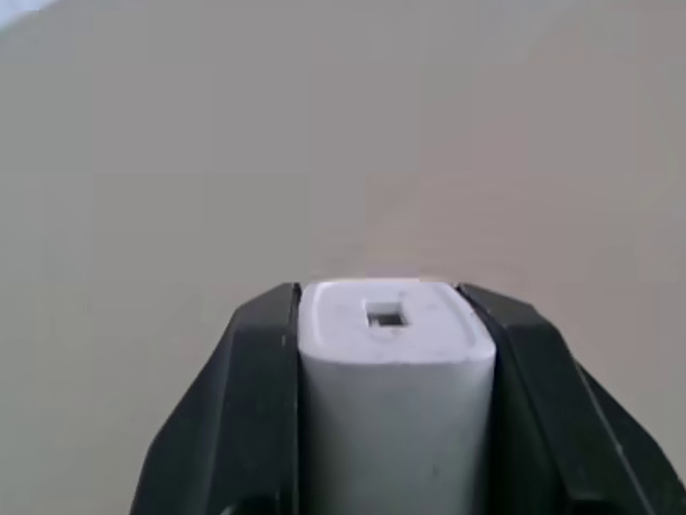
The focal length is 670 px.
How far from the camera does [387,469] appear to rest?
0.069 metres

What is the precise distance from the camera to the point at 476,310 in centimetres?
8.2

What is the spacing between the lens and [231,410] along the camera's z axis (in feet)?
0.207

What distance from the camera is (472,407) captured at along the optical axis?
70mm

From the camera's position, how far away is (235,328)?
75 mm

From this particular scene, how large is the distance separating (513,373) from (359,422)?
0.054ft

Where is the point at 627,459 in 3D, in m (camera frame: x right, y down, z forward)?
(0.026, 0.018, 0.062)

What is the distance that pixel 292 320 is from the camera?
0.256ft

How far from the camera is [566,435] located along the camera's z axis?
0.203 feet

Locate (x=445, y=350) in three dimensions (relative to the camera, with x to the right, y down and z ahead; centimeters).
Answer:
(1.1, 1.0, 7.0)

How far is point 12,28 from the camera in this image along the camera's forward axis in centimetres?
53.0

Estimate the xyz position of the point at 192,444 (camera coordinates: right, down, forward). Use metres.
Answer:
(-0.014, 0.017, 0.062)

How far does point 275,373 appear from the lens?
0.067 metres
